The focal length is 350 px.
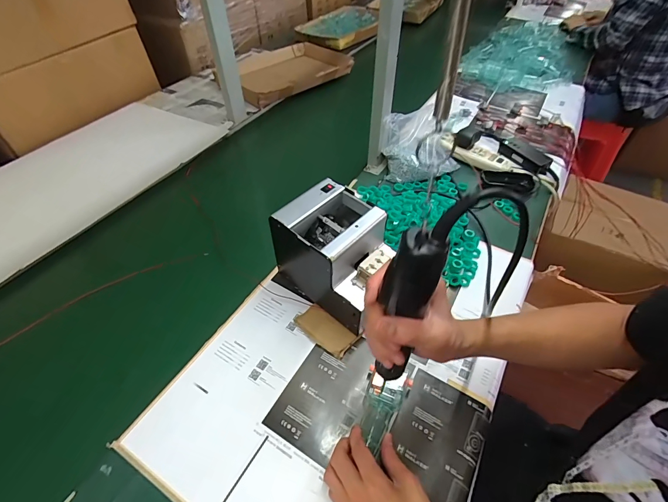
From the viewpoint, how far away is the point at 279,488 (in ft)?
1.380

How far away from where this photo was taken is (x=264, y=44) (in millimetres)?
1613

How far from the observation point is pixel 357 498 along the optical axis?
37.3 cm

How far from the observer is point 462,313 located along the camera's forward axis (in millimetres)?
591

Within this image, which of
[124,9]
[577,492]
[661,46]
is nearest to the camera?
[577,492]

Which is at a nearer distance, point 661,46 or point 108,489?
point 108,489

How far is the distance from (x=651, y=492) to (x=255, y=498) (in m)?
0.386

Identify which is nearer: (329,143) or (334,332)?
(334,332)

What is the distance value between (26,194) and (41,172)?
7.5 centimetres

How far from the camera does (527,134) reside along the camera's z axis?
963 millimetres

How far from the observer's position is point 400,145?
82.3 cm

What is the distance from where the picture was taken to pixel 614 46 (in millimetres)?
1316

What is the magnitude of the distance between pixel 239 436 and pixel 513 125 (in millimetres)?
1009

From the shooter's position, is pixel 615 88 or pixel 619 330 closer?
pixel 619 330

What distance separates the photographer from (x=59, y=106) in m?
1.074

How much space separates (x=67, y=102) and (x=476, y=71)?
1.347 metres

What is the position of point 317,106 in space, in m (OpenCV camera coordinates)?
(-0.057, -0.494, 1.193)

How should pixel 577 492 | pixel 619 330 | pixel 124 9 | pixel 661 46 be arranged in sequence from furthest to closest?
pixel 661 46 > pixel 124 9 > pixel 619 330 > pixel 577 492

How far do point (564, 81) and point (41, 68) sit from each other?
1.653 meters

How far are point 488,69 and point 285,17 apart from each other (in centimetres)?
109.8

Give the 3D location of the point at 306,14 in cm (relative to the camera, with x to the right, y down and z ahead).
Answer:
(-13.4, -116.4, 171.7)

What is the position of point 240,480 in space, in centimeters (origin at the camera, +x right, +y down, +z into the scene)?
(-11.4, 28.0, 42.5)

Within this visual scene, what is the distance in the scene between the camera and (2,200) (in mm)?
770
